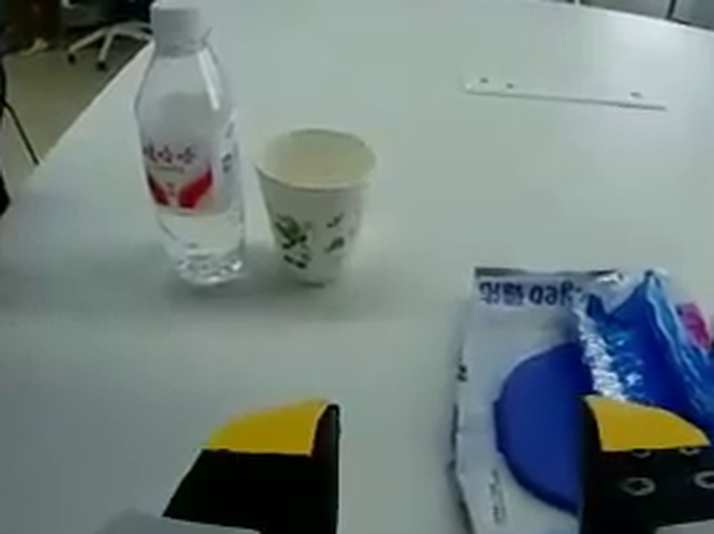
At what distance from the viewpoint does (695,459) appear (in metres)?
0.079

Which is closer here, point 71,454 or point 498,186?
point 71,454

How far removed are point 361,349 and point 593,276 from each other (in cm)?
15.4

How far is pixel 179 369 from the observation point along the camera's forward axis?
284mm

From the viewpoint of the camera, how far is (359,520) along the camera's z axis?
0.224 metres

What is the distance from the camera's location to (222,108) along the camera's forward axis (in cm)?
26.7

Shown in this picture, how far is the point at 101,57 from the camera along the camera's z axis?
261.8 cm

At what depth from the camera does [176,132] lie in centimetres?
25.6

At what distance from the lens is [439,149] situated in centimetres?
47.6

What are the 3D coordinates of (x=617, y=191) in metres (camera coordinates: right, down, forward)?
(0.242, -0.066, 0.435)

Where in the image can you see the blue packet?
(581, 408)

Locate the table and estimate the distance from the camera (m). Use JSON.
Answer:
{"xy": [469, 174], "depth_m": 0.446}

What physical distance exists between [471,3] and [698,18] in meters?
3.044

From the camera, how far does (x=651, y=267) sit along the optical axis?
355mm

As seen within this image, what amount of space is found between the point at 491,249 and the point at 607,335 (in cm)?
12.0

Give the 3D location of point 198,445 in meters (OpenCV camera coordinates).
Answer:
(-0.085, 0.093, 0.250)

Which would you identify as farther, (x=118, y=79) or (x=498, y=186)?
(x=118, y=79)

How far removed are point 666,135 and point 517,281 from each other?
38.8 centimetres

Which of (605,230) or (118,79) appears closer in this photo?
(605,230)
